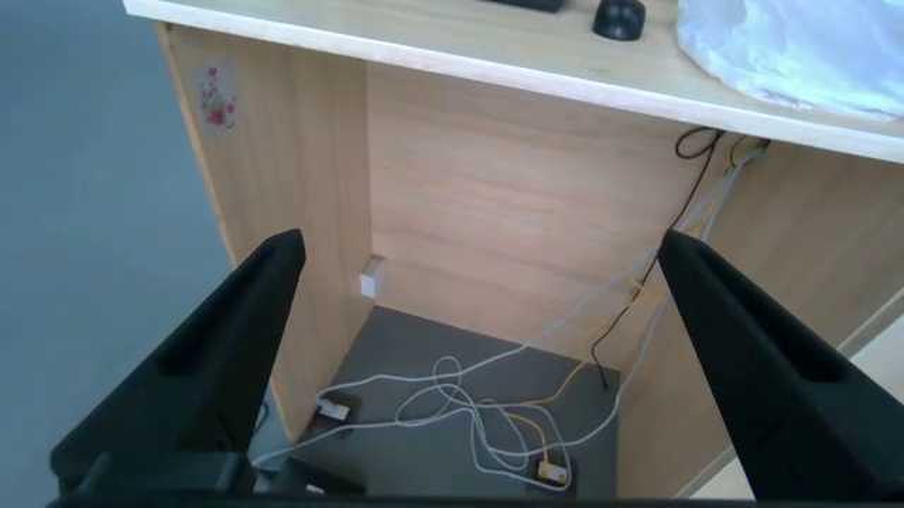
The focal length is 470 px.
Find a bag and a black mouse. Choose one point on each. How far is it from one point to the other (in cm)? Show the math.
Bag: pixel (808, 54), depth ≈ 37.8 cm
Black mouse: pixel (613, 30), depth ≈ 46.6 cm
Difference across the image ≈ 14.1 cm
Depth difference = 46.6 - 37.8 = 8.8 cm
Total distance = √(difference across the image² + depth difference²) = √(14.1² + 8.8²) = 16.6 cm
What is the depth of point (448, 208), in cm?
107.8
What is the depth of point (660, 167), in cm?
88.9
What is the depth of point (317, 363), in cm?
108.9
